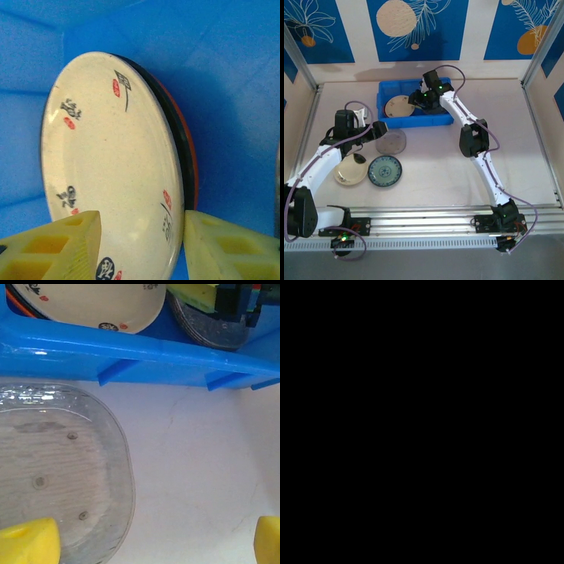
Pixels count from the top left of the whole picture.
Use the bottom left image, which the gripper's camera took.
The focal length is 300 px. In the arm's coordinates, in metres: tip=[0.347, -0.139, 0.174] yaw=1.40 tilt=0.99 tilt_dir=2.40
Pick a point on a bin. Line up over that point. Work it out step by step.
Bin: at (136, 356)
Where the gripper would land: (13, 529)
Gap right in the image ≈ 0.036 m
Gap up in the image ≈ 0.105 m
Image right, in the arm's axes = (cos(yaw), sin(yaw)) = (cos(1.40), sin(1.40)) = (0.170, 0.985)
Image up, in the arm's axes = (-sin(yaw), cos(yaw)) = (-0.985, 0.170)
Move = gap right × image right + gap up × image up = 0.036 × (0.170, 0.985) + 0.105 × (-0.985, 0.170) = (-0.097, 0.053) m
Target = tip + move = (0.347, -0.139) + (-0.097, 0.053) = (0.250, -0.086) m
Length of the move = √((-0.097)² + 0.053²) = 0.111 m
Lined up already (within 0.02 m)? 0.111 ≥ 0.02, so no
